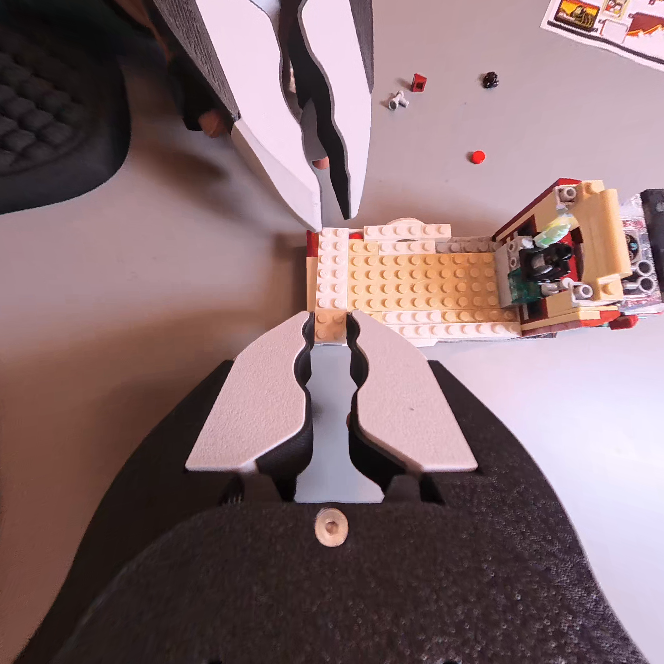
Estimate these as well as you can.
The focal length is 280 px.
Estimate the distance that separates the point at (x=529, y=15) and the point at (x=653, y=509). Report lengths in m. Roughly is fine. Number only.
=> 0.33
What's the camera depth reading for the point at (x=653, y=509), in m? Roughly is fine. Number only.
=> 0.15
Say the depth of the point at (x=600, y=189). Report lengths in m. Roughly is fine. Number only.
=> 0.11
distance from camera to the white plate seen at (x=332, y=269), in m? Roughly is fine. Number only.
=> 0.15
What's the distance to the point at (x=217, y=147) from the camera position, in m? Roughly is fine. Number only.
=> 0.19
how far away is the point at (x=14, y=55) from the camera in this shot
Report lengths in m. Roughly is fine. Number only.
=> 0.17
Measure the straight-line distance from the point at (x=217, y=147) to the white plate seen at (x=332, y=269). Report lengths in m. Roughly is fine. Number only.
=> 0.12
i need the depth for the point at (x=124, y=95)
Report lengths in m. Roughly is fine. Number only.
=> 0.19
